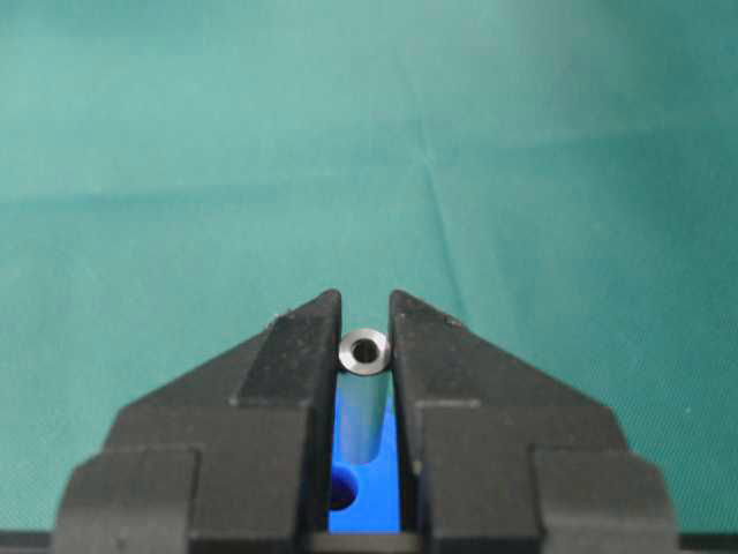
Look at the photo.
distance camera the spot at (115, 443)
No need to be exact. roughly 8 centimetres
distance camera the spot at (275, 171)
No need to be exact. roughly 35 centimetres
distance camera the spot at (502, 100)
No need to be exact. roughly 38 centimetres
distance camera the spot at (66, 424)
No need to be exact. roughly 28 centimetres
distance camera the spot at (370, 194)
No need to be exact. roughly 34 centimetres
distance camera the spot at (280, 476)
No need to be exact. roughly 8 centimetres
